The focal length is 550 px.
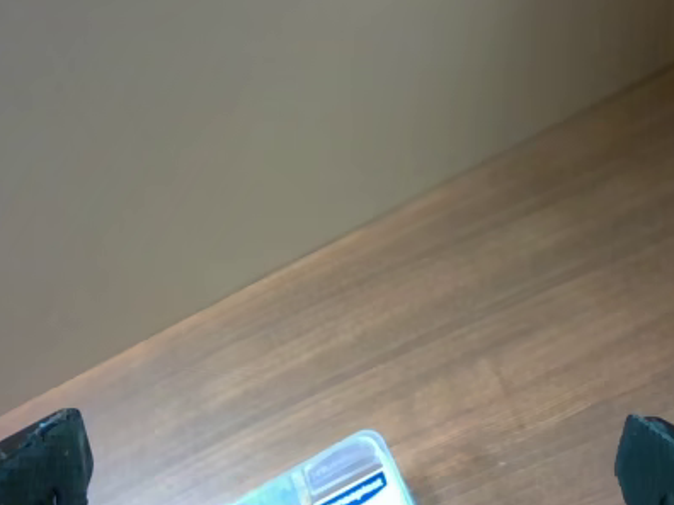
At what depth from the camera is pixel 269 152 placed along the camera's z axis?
69.1cm

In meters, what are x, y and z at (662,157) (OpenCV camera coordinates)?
(0.408, -0.119, 0.663)

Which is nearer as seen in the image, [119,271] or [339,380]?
[339,380]

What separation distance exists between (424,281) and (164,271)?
0.359 m

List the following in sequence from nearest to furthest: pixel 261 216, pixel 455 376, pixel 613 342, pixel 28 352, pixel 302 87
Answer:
1. pixel 613 342
2. pixel 455 376
3. pixel 302 87
4. pixel 261 216
5. pixel 28 352

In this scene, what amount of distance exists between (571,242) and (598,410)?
0.210m

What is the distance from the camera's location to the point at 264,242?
2.599ft

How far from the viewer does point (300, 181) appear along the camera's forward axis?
2.412ft

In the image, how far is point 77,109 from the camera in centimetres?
59.5

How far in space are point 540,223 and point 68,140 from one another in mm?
561

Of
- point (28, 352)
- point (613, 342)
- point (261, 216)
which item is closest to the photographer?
point (613, 342)

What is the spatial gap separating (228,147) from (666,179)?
530 mm

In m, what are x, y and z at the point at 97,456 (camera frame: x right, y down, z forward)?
(-0.317, 0.271, 0.757)

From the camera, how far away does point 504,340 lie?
0.602m

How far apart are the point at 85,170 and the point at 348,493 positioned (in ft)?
1.493

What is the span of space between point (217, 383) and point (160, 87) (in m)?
0.383

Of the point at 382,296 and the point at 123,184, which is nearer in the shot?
the point at 123,184

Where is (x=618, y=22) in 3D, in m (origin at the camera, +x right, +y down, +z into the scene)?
(0.367, -0.299, 0.687)

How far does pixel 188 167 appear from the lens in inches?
26.68

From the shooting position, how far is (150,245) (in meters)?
0.743

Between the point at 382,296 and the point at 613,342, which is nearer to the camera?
the point at 613,342

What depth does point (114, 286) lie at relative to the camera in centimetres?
77.7

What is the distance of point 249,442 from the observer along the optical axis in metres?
0.665
